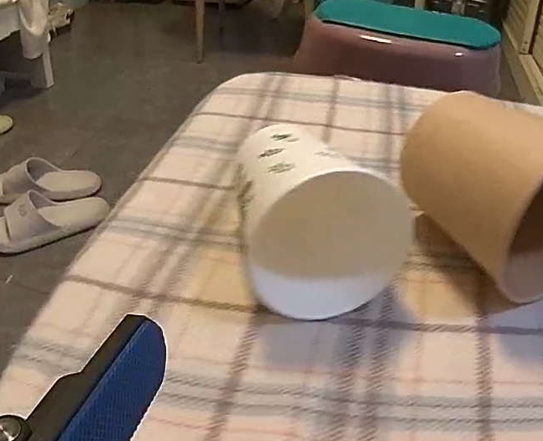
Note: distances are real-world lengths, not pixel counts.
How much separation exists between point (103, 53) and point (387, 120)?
1.86 m

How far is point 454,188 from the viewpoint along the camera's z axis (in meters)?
0.23

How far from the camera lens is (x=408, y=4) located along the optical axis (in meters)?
2.27

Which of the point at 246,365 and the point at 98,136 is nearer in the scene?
the point at 246,365

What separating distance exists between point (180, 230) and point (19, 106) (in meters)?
1.58

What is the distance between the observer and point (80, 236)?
1068 mm

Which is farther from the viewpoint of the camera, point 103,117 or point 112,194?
point 103,117

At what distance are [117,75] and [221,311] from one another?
1736 mm

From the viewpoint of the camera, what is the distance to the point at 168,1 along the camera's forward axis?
8.574 feet

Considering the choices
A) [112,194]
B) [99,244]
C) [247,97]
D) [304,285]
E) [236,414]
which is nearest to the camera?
[236,414]

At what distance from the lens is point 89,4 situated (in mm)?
2599

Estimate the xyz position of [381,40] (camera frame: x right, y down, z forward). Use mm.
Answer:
(158, -266, 719)

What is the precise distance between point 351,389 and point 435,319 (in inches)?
2.23

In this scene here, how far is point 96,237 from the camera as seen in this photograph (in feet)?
0.89

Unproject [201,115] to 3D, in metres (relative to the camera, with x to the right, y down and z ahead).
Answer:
(-0.054, -0.078, 0.384)

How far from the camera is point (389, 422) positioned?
183mm

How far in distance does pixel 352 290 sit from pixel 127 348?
142 mm

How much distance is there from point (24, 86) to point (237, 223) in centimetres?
173.7

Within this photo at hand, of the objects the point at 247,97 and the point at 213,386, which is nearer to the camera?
the point at 213,386

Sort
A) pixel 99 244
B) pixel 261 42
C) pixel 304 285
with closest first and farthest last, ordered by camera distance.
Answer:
1. pixel 304 285
2. pixel 99 244
3. pixel 261 42

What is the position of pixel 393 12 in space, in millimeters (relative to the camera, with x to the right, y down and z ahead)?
(201, -356, 817)

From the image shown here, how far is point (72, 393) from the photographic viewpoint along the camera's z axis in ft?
0.28

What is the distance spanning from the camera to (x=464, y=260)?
0.842ft
